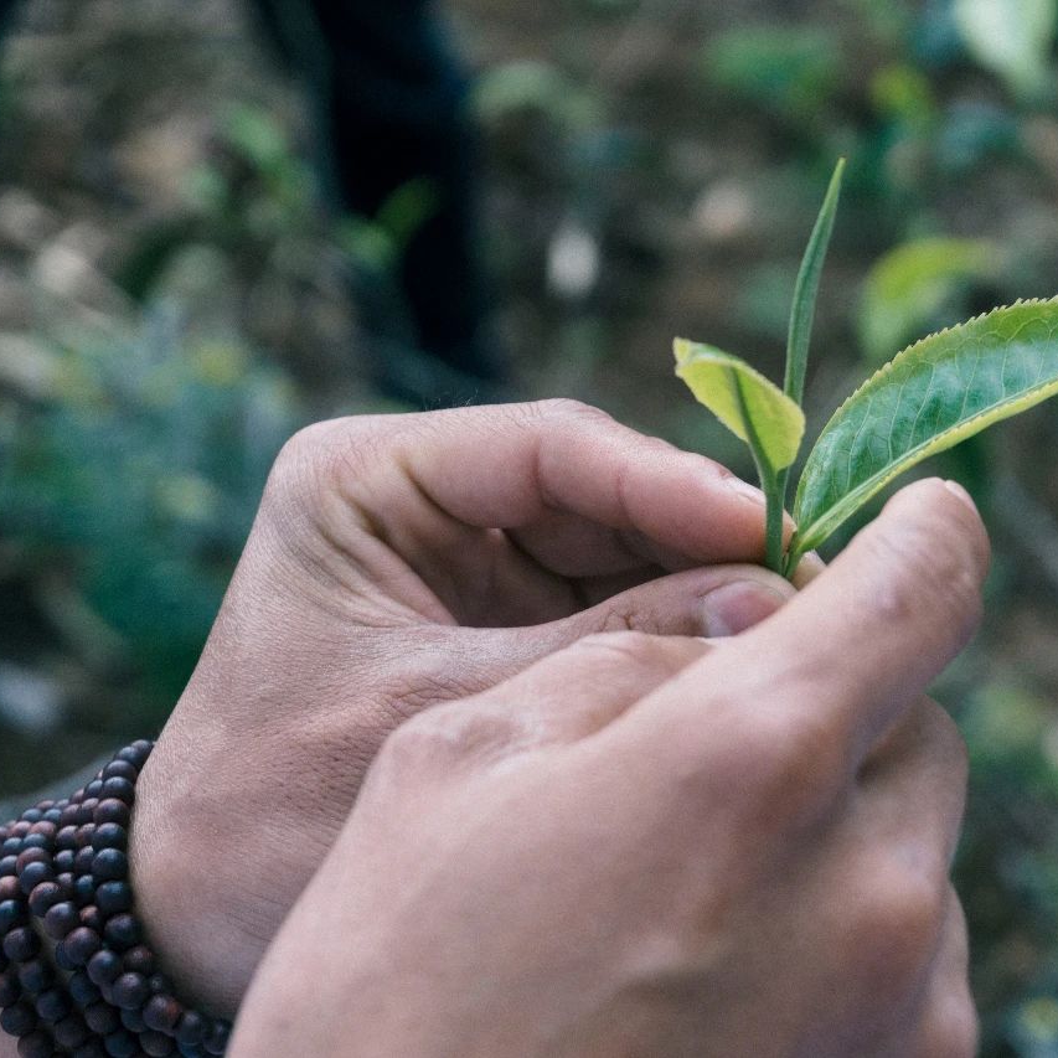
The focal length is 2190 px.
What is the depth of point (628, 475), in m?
0.410
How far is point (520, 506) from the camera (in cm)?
42.9
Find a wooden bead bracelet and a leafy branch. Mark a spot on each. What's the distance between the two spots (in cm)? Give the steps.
Wooden bead bracelet: pixel (73, 933), depth ≈ 40.5 cm
Leafy branch: pixel (903, 395), depth ≈ 37.2 cm
Difference across the image ≈ 17.9 cm
Depth difference = 40.5 − 37.2 = 3.3 cm
Straight-line distance = √(difference across the image² + depth difference²) = √(17.9² + 3.3²) = 18.2 cm
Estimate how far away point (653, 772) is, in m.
0.327
